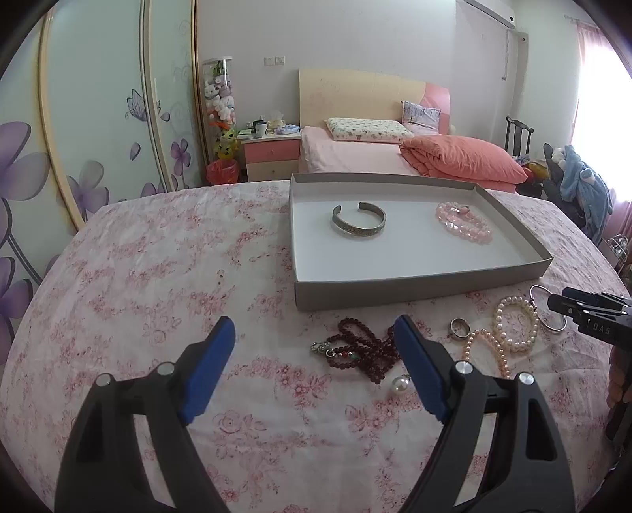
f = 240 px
Can you tell if the surface at (168, 191) is closer to the camera than the surface at (397, 118)? (Y/N) Y
Can you tell if the surface at (345, 349) is closer to the camera than the surface at (293, 149)? (Y/N) Y
Can you tell if the surface at (152, 349) is closer to the camera than the surface at (447, 201)? (Y/N) Y
What's the camera's distance to the surface at (146, 168)? Give it in centimetres. Tell me briefly. Along the camera's viewing axis, the surface at (146, 168) is 104.0 cm out.
distance from the surface at (293, 149) to the surface at (447, 201)? Give it in centimetres. Tell me briefly. The surface at (447, 201) lies at a distance from the surface at (293, 149) of about 164.8 cm.
